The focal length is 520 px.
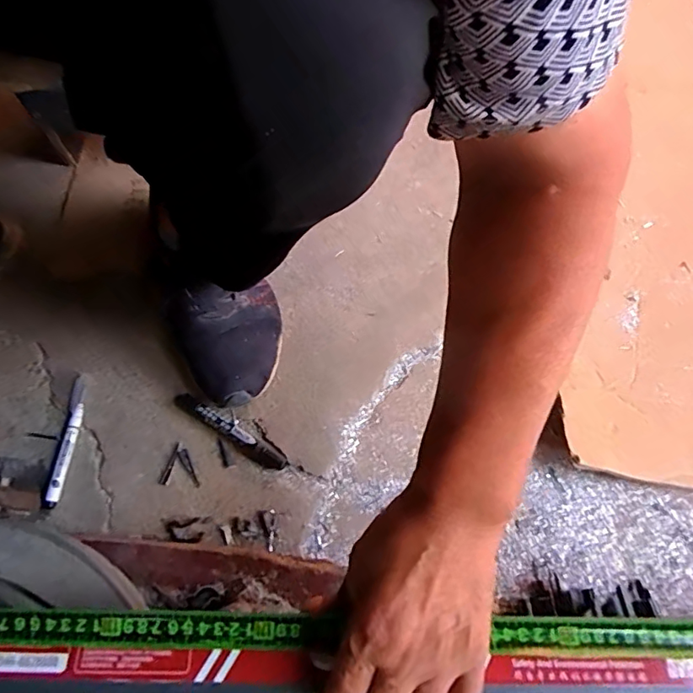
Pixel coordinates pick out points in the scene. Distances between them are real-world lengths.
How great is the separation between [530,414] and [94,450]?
433 millimetres

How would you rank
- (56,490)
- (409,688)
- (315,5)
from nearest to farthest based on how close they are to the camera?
1. (315,5)
2. (409,688)
3. (56,490)

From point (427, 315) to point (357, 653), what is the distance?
379 mm

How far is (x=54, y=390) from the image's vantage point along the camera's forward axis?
0.56 m

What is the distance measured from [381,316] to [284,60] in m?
0.44

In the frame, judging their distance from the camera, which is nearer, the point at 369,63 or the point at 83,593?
the point at 369,63

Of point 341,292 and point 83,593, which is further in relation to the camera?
point 341,292

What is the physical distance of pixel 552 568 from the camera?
0.49 meters

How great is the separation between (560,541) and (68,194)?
702mm

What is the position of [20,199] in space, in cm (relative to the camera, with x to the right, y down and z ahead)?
(-40.9, -18.4, 65.7)

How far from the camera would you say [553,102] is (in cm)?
22.1

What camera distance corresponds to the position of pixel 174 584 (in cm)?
45.0

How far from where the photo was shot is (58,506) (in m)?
0.51

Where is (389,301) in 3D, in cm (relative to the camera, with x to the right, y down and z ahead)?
(5.1, -5.2, 60.9)

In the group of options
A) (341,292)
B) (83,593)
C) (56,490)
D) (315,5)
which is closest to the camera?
(315,5)

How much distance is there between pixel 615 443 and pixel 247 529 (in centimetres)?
36.8

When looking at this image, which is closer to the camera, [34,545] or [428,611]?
[428,611]

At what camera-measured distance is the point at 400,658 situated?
29.9 cm

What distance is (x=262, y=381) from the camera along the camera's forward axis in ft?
1.77

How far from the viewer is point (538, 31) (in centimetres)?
19.0

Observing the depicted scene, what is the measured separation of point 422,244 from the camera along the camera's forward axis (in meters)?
0.64

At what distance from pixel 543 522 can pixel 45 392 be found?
529mm

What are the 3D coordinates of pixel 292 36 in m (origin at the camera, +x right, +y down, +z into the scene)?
(-0.017, -0.098, 0.165)
